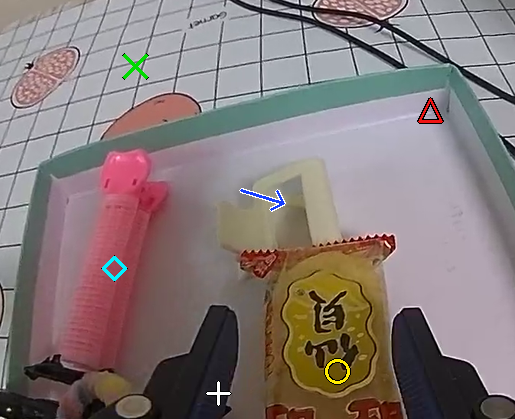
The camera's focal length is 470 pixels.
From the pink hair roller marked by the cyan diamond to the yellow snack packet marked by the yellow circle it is 4.7 in.
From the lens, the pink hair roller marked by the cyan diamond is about 8.1 in away.
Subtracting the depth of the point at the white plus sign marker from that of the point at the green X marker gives 9.0 in.
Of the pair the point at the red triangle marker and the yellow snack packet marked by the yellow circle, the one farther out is the point at the red triangle marker.
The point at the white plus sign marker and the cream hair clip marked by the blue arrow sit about 4.3 in from each other.
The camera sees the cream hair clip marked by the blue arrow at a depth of 7.7 in.
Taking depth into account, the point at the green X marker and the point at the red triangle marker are 8.3 in apart.
